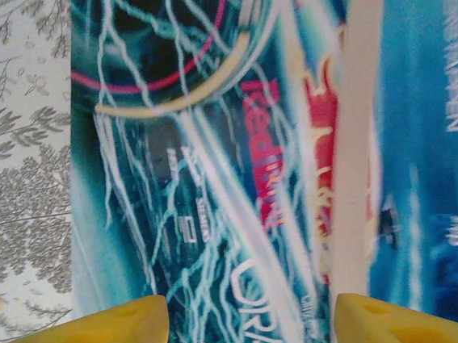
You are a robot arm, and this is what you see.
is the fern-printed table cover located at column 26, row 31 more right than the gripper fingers No.
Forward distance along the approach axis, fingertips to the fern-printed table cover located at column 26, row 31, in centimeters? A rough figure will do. 19 cm.
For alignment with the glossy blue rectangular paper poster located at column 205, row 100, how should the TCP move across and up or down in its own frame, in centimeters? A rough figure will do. Left 3 cm; up 4 cm.
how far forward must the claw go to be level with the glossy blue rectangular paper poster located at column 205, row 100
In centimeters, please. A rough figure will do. 15 cm.
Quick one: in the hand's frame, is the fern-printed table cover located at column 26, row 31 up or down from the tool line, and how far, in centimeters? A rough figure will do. Up 8 cm.
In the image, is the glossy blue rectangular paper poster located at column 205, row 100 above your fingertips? Yes.
